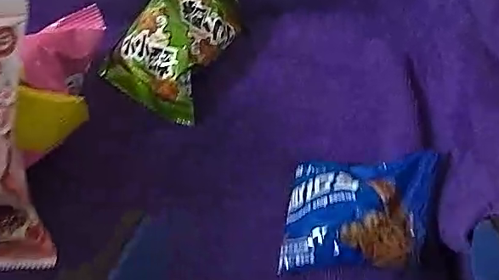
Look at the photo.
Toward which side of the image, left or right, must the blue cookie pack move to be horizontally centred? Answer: left
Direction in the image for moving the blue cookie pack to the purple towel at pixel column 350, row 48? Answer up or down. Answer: up
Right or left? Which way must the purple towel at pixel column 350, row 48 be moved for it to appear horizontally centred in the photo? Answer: left
